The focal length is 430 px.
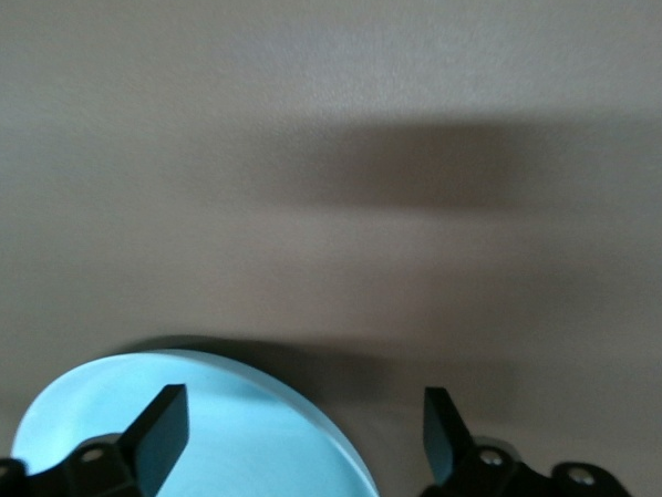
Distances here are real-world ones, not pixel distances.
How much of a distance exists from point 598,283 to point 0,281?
0.26 meters

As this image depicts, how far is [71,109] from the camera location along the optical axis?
0.564 feet

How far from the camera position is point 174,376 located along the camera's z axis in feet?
0.62

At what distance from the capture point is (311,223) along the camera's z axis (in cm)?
16.1

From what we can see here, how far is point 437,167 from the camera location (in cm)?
14.6

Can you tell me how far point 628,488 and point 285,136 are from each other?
0.18 metres

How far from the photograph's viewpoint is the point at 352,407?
0.18 metres

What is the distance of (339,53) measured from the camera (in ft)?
0.47

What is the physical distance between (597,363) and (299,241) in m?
0.12

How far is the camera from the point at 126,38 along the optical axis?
159 millimetres

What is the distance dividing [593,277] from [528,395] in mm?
50

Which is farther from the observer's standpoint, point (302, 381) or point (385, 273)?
point (302, 381)

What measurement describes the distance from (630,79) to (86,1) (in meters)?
0.19

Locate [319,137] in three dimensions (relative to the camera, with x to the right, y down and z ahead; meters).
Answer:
(-0.004, -0.039, 0.152)

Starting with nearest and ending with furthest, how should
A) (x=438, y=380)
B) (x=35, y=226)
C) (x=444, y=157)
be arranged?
(x=444, y=157)
(x=438, y=380)
(x=35, y=226)

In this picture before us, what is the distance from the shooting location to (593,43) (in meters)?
0.13

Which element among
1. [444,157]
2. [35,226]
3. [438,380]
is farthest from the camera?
[35,226]

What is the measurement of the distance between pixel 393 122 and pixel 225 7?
0.07 m

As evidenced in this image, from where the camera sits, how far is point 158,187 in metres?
0.17

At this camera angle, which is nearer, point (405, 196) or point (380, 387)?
point (405, 196)

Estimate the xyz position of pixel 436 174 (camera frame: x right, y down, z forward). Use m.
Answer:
(0.036, -0.026, 0.146)

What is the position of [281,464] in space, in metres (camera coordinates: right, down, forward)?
(-0.022, 0.096, 0.191)
